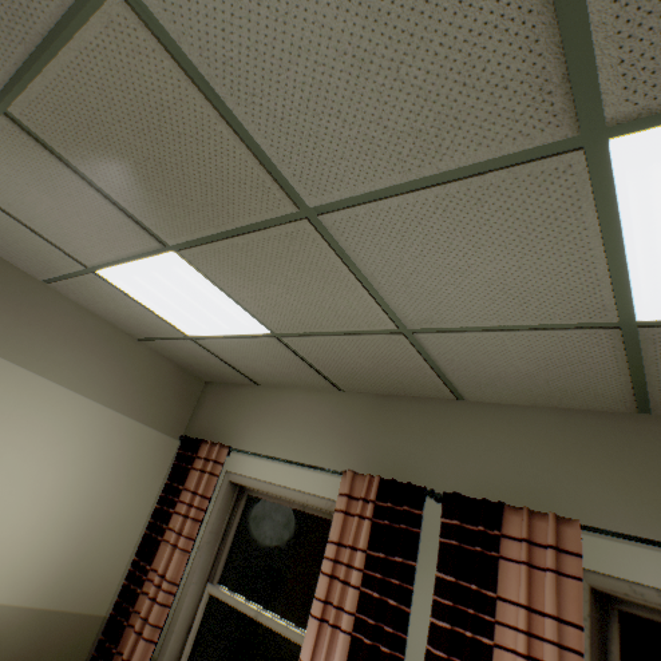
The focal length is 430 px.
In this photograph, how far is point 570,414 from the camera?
281 cm

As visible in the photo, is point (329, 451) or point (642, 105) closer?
point (642, 105)

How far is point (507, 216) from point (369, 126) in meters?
0.58

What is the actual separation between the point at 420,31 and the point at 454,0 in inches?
3.9

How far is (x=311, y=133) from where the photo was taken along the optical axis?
141cm

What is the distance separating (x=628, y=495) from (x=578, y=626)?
27.7 inches

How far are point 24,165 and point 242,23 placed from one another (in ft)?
5.16

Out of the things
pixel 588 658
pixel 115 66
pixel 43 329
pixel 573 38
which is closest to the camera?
pixel 573 38

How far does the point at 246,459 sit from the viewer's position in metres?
3.95

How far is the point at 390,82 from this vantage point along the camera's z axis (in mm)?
1191

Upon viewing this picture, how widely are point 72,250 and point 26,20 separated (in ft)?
5.62

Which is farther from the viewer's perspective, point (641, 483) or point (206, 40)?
point (641, 483)

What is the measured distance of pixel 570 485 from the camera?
2.63m

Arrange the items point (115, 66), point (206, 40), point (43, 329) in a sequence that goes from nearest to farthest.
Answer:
point (206, 40)
point (115, 66)
point (43, 329)

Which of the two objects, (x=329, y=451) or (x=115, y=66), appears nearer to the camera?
(x=115, y=66)

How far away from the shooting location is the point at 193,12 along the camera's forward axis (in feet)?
3.70

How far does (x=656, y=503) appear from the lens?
2.41 m

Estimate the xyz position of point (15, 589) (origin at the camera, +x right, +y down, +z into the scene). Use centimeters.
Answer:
(-249, 203, 330)

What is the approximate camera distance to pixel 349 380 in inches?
136

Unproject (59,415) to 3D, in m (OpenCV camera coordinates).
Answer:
(-2.36, 0.73, 3.56)

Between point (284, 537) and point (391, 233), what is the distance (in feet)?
9.24

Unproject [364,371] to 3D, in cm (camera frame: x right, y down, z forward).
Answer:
(23, 28, 319)

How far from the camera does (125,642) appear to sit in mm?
3460
